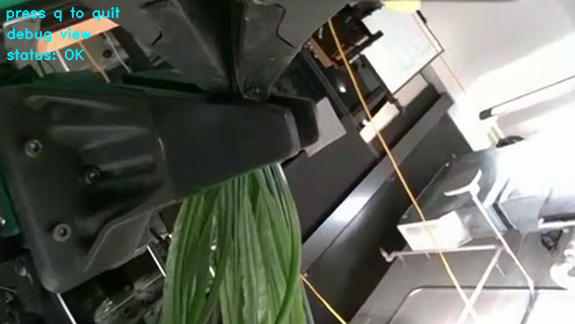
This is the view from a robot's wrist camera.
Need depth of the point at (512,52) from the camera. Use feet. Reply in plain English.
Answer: About 12.9 feet.
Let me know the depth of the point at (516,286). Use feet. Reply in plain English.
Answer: Roughly 9.2 feet.
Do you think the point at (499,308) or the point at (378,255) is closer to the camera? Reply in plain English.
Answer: The point at (499,308), it seems.
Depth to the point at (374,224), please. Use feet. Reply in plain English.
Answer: Maybe 12.9 feet.
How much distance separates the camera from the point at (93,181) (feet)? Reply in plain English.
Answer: It's 0.4 feet away.
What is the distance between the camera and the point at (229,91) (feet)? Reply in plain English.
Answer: That's 0.3 feet.
